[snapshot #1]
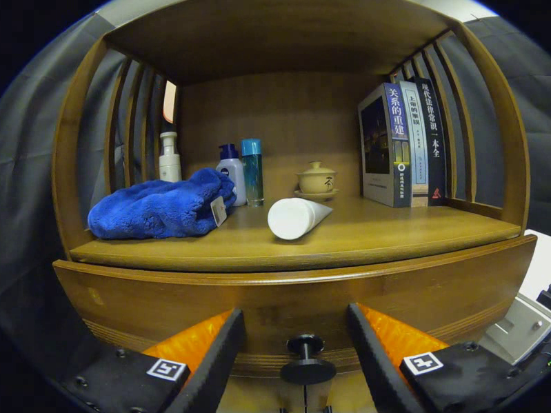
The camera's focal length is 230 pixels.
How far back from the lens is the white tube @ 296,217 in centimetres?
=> 19.1 centimeters
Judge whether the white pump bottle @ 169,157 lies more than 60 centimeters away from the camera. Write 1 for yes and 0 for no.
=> 0
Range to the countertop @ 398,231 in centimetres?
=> 19.3 centimeters
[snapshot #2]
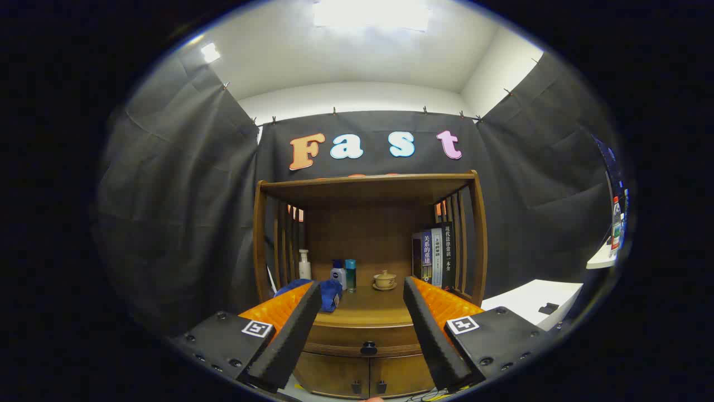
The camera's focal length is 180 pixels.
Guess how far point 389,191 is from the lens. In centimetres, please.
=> 54.1 centimeters
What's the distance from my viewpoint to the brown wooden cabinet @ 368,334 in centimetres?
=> 33.9 centimeters
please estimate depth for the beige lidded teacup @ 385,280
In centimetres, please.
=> 63.8 centimeters
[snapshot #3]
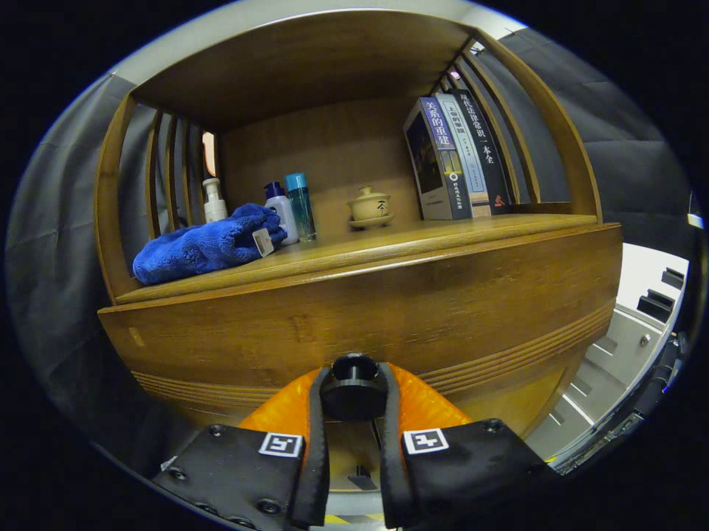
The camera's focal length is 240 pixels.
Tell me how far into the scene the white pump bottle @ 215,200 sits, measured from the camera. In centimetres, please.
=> 42.4 centimeters
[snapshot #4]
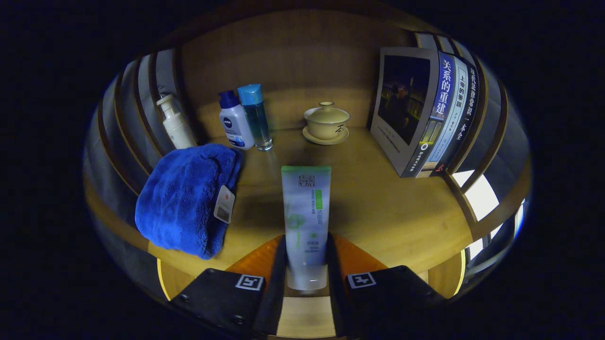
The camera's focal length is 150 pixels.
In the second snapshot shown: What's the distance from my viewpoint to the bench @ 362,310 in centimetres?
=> 46.2 centimeters
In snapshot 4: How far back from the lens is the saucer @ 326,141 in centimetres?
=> 28.8 centimeters
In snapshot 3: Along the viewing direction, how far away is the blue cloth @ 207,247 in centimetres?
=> 21.1 centimeters
